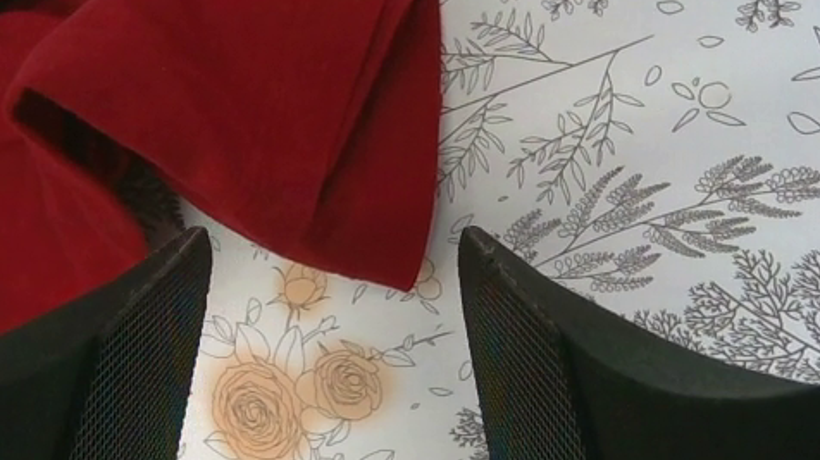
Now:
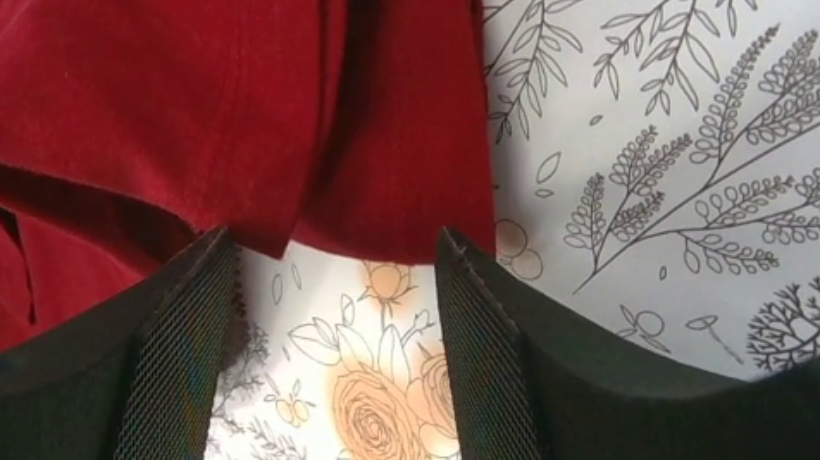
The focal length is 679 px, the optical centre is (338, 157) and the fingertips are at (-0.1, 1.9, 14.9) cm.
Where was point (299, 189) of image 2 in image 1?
[310, 213]
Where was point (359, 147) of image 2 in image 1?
[342, 187]
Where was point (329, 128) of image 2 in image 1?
[334, 165]
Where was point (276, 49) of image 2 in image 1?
[313, 96]
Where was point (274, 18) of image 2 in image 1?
[318, 74]
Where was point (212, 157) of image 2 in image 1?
[258, 166]
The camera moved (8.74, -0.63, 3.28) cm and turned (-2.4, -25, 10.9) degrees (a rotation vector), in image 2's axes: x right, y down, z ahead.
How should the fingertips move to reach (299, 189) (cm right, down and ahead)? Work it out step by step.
Same point in image 1: (310, 213)
Lens distortion: small
Without the rotation = (310, 213) rotated by (2.4, 25, -10.9) degrees = (629, 162)
Parallax in x = 629 - 299 = 330 px
Pixels from centre = 629 - 338 = 291 px
Depth = (focal length * move right - pixels from centre * move ahead) / parallax = (679 * 8.74 - 291 * 3.28) / 330 = (5934.46 - 954.48) / 330 = 4979.98 / 330 = 15.1 cm
Right of the camera = (x - centre x) * depth / focal length = (299 - 338) * 15.1 / 679 = -0.9 cm
Down from the camera = (y - centre y) * depth / focal length = (189 - 157) * 15.1 / 679 = 0.7 cm
From the fingertips = (right, down, depth) - fingertips = (-0.9, 0.7, 15.1) - (-0.1, 1.9, 14.9) = (-0.8, -1.2, 0.2) cm
Would the fingertips close on that exact spot? maybe
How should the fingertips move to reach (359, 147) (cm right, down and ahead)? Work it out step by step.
Same point in image 1: (342, 187)
Lens distortion: small
Without the rotation = (342, 187) rotated by (2.4, 25, -10.9) degrees = (661, 128)
Parallax in x = 661 - 359 = 302 px
Pixels from centre = 661 - 338 = 323 px
Depth = (focal length * move right - pixels from centre * move ahead) / parallax = (679 * 8.74 - 323 * 3.28) / 302 = (5934.46 - 1059.44) / 302 = 4875.02 / 302 = 16.1 cm
Right of the camera = (x - centre x) * depth / focal length = (359 - 338) * 16.1 / 679 = 0.5 cm
Down from the camera = (y - centre y) * depth / focal length = (147 - 157) * 16.1 / 679 = -0.2 cm
From the fingertips = (right, down, depth) - fingertips = (0.5, -0.2, 16.1) - (-0.1, 1.9, 14.9) = (0.6, -2.1, 1.2) cm
Would the fingertips close on that exact spot? no
